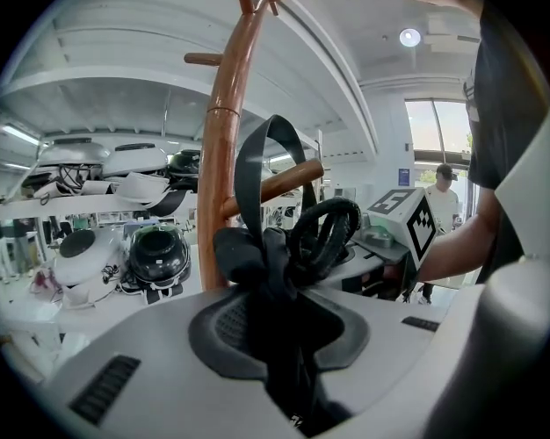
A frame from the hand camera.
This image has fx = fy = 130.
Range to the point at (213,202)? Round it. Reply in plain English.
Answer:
Close to 11cm.
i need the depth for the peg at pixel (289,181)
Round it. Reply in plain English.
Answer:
Somewhere near 11cm.
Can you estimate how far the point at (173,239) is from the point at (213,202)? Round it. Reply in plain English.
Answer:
Around 68cm.
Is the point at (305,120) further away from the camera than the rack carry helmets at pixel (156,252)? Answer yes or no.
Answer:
yes
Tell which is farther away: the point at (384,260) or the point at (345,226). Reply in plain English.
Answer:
The point at (384,260) is more distant.
